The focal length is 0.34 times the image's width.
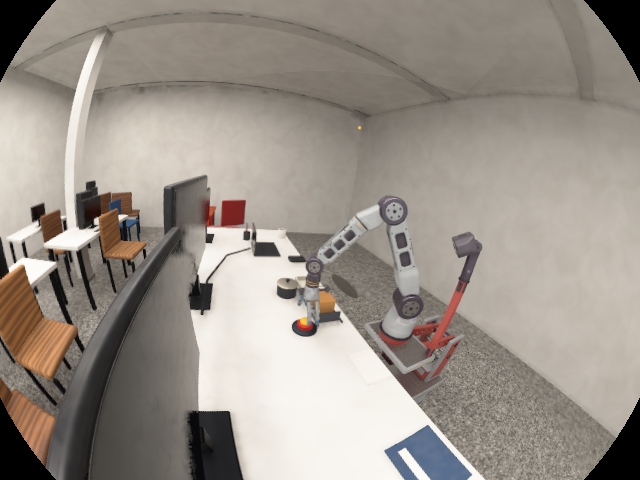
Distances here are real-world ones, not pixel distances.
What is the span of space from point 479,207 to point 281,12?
3.392m

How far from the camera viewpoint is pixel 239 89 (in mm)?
3656

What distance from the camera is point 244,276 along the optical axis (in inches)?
53.06

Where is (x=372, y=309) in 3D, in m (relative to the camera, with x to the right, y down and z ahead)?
(0.654, 0.865, 2.530)

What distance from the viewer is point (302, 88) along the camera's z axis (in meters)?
3.601

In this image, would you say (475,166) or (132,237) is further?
(132,237)

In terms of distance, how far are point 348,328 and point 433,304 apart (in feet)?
7.875

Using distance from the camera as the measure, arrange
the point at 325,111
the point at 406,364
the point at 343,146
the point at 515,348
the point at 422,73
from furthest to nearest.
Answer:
the point at 343,146 > the point at 325,111 > the point at 422,73 > the point at 515,348 > the point at 406,364

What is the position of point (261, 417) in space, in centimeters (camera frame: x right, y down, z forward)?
(-18.3, 55.4, 49.3)

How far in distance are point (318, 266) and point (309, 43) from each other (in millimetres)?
2857

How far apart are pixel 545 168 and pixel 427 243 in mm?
2223

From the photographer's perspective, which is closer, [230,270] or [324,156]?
[230,270]

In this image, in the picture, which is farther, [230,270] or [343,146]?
[343,146]

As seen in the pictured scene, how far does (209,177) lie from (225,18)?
3312mm

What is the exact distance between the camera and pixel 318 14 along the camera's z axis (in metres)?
1.336

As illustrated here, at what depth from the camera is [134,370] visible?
0.448 ft

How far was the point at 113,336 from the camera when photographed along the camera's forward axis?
0.394 feet

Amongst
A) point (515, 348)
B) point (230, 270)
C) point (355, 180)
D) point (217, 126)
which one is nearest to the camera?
point (230, 270)

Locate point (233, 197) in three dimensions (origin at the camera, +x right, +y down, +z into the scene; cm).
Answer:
(-192.4, -94.5, 445.8)

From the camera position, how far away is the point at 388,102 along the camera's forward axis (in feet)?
11.722

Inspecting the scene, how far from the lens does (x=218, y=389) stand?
552 millimetres

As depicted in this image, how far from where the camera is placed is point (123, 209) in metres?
2.804

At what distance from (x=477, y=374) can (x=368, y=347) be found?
1.692 m
